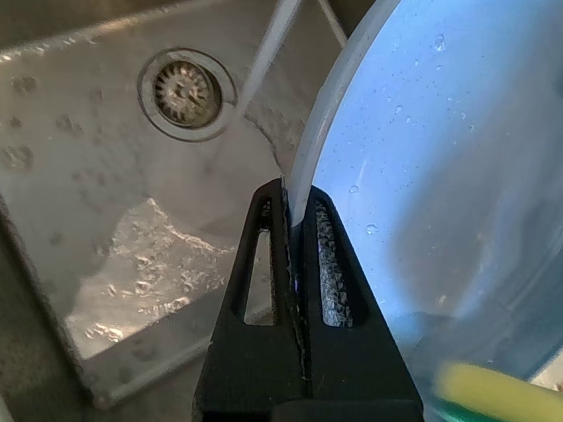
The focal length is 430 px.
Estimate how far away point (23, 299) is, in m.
0.386
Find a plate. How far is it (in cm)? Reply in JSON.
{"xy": [481, 170], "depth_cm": 18.1}
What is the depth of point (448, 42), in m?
0.146
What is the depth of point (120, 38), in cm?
50.0
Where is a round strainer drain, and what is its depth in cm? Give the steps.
Position in the image: (187, 95)
Edge pixels: (142, 72), (228, 115)
Apparent size = √((228 - 142)² + (115 - 72)²) = 96 px
Actual size ≈ 11.3 cm
Distance from the camera = focal length · actual size / apparent size = 430 · 11.3 / 96 = 50.6 cm
